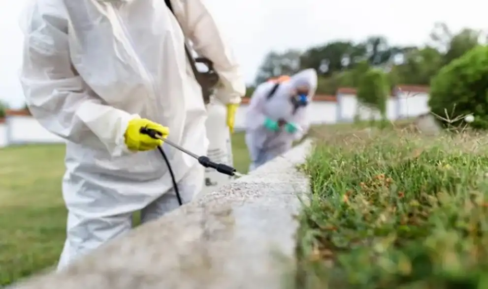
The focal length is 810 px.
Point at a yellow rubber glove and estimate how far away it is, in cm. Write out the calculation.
Location: (142, 138)
Edges: (125, 137), (169, 131)
Size in the image = √((169 - 125)² + (137 - 131)²) = 44 px
True size ≈ 17.9 cm
Depth = focal length · true size / size in the image = 810 · 17.9 / 44 = 329.5 cm
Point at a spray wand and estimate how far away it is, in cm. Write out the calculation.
Location: (199, 158)
Edges: (140, 129), (242, 175)
Size in the image = √((242 - 140)² + (175 - 129)²) = 112 px
True size ≈ 44.6 cm
Depth = focal length · true size / size in the image = 810 · 44.6 / 112 = 322.6 cm
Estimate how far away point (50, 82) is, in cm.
338.0
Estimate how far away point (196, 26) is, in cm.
366.7
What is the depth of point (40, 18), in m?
3.305
